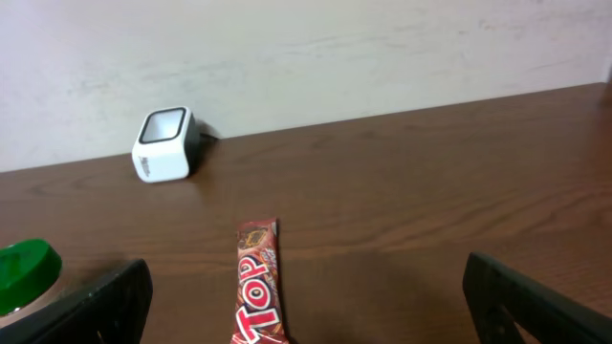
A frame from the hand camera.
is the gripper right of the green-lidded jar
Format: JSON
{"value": true}
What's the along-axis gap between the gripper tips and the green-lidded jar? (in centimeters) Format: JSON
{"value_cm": 11.1}
